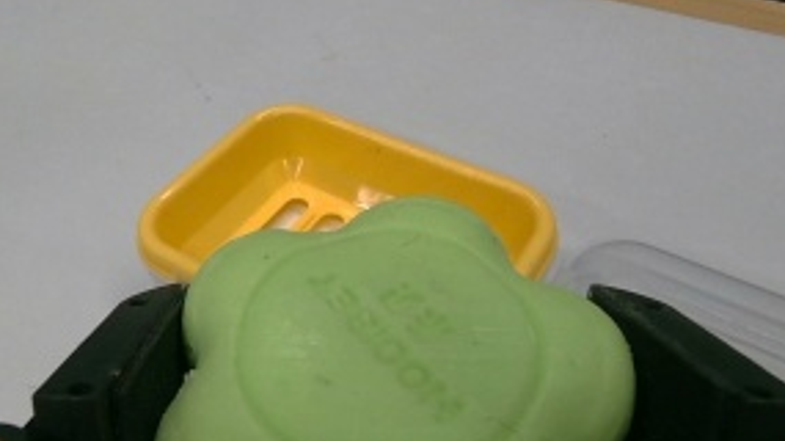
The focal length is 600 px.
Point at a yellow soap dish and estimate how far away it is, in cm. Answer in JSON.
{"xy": [301, 169], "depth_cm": 25.3}
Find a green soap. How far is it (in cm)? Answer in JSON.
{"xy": [398, 414], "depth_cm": 6.7}
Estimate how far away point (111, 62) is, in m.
0.345
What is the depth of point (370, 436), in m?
0.066
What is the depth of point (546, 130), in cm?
28.0
